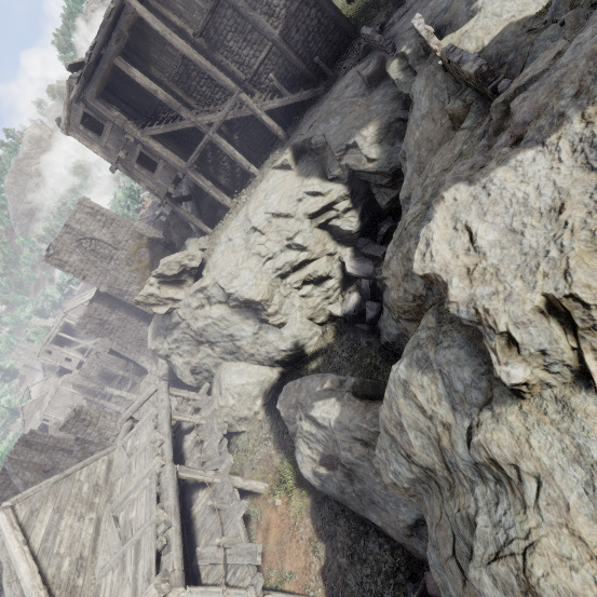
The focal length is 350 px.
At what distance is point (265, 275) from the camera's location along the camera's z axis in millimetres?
15722

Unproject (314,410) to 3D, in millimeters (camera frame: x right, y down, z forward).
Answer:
(472, 3285, 10191)

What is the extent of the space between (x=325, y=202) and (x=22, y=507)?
15056mm

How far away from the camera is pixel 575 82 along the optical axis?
3.47 metres

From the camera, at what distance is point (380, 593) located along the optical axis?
9272 millimetres

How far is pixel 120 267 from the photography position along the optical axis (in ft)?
97.0

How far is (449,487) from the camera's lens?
373 centimetres

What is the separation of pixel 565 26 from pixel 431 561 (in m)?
7.97

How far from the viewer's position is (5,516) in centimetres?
1045

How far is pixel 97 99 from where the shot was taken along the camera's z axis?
15.9m

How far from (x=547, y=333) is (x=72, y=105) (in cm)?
2068

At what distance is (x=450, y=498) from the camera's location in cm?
368

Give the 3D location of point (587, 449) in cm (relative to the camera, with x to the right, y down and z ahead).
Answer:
(215, 112, 258)

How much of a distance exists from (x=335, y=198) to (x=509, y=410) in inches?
500

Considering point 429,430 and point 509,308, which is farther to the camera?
point 429,430

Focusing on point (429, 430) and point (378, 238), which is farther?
point (378, 238)

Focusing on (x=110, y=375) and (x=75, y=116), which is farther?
(x=110, y=375)

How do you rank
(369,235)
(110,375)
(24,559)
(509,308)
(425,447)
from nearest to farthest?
(509,308) < (425,447) < (24,559) < (369,235) < (110,375)

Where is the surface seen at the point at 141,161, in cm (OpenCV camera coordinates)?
(-898, -788, 1971)

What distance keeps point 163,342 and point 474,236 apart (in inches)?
776

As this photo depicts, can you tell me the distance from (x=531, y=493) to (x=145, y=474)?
13.0m

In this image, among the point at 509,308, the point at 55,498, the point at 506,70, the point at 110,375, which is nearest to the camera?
the point at 509,308

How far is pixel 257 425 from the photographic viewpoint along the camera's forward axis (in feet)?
56.0
